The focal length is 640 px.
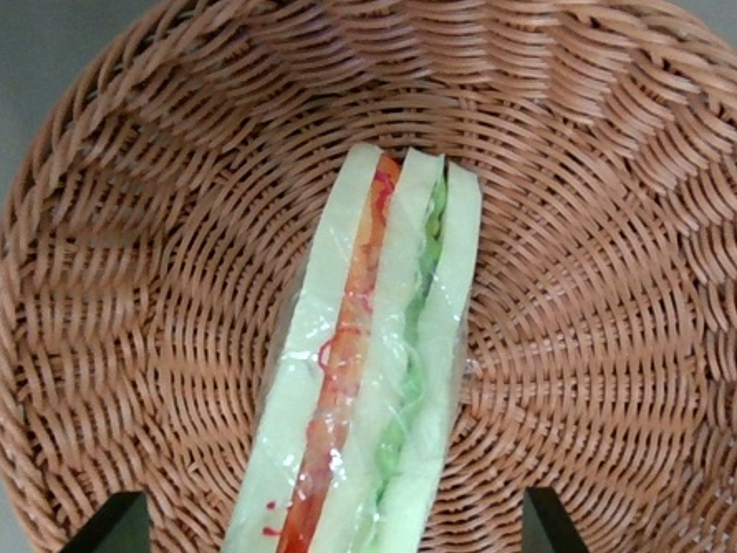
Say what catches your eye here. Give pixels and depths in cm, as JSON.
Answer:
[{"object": "round reddish-brown wicker basket", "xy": [684, 216], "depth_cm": 21.6}]

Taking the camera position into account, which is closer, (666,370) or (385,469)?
(385,469)

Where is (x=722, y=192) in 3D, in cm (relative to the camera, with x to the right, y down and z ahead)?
(11.4, -2.7, 19.7)

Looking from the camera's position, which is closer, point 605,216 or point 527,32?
point 527,32

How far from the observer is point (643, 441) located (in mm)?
235

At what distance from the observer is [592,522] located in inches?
9.65

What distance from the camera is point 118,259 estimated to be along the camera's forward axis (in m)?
0.250

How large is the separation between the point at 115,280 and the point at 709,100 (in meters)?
0.214

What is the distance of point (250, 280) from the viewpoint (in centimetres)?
25.2

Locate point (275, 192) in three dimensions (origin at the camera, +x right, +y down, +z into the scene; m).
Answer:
(-0.034, -0.031, 0.245)

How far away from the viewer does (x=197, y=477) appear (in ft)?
0.908

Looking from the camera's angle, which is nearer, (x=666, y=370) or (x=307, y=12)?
(x=307, y=12)

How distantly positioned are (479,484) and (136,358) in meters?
0.147

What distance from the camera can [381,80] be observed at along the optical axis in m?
0.234

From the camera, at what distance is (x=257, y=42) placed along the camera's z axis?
21.3cm

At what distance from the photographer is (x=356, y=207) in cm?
20.3

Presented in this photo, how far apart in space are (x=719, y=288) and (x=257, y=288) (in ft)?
0.557

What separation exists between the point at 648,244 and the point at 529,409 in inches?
2.99
